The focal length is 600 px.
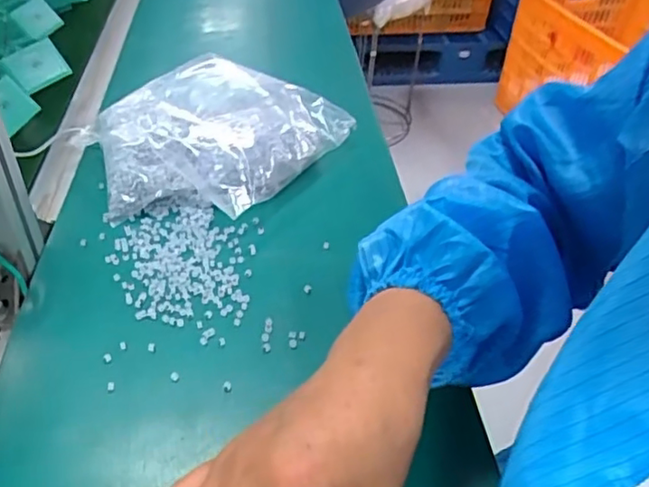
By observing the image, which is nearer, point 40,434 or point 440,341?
point 440,341

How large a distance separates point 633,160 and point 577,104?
6.7 centimetres

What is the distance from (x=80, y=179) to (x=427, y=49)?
81.40 inches

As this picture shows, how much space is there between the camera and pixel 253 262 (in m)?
0.459

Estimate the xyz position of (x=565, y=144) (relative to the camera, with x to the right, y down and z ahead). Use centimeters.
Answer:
(12.9, -5.3, 35.6)

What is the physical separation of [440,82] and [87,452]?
2.321m

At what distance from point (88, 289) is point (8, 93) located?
28.0 centimetres

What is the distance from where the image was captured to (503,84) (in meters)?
2.229

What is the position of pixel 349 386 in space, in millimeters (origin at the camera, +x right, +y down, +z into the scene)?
(10, 62, 257)

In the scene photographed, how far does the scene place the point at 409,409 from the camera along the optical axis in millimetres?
253

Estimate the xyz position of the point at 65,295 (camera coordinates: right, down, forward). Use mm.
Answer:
(-191, 38, 417)

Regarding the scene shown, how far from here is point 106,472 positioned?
0.307 meters

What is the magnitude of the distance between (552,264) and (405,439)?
14.4 cm

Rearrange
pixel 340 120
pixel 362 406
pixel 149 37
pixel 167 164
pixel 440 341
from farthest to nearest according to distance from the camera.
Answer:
pixel 149 37
pixel 340 120
pixel 167 164
pixel 440 341
pixel 362 406

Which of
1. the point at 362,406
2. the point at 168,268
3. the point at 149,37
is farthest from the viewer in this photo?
the point at 149,37

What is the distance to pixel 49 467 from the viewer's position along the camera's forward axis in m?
0.303

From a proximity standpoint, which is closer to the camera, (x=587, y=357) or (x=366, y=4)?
(x=587, y=357)

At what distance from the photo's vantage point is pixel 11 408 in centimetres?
33.1

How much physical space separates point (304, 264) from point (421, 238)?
158mm

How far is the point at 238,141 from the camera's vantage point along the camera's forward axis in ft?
1.724

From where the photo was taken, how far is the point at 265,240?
1.588ft

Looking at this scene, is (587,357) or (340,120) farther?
(340,120)

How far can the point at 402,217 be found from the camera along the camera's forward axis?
1.121 feet
